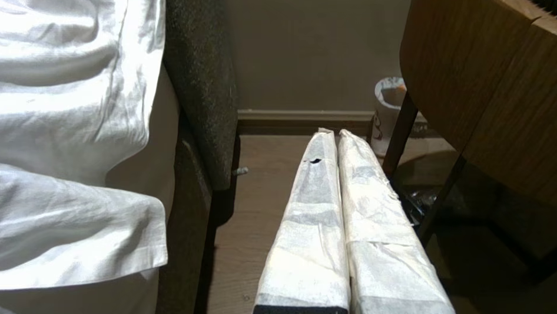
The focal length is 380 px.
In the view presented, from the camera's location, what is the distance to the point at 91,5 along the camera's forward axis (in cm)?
32.5

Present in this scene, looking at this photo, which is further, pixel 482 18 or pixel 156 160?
pixel 156 160

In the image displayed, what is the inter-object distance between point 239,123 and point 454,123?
26.53 inches

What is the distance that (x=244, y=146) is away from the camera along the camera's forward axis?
99.0 cm

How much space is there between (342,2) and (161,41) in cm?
44.9

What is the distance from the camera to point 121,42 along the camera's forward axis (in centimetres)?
34.5

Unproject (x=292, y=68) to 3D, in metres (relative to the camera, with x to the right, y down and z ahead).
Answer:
(0.034, -0.196, 0.849)

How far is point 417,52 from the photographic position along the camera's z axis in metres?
0.408

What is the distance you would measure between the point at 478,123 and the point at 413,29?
0.135 metres

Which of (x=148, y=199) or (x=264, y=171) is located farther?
(x=264, y=171)

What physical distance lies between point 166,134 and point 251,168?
0.461m

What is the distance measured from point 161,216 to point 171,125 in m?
0.249

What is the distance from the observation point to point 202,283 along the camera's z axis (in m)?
0.751

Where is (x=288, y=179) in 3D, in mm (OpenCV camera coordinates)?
(27, 55, 925)

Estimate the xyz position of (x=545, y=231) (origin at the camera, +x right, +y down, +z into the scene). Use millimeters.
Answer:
(580, 162, 783)

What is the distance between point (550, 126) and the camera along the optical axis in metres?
0.292

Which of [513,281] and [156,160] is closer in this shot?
[156,160]

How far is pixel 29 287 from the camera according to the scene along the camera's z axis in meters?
0.223

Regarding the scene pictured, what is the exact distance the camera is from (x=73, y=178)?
0.891 ft

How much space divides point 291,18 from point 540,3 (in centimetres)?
50.6

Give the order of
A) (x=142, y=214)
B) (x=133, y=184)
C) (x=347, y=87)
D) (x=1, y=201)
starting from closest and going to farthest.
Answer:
(x=1, y=201) < (x=142, y=214) < (x=133, y=184) < (x=347, y=87)

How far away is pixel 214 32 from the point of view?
613 millimetres

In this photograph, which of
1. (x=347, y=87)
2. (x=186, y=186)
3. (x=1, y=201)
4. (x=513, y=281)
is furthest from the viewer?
(x=347, y=87)
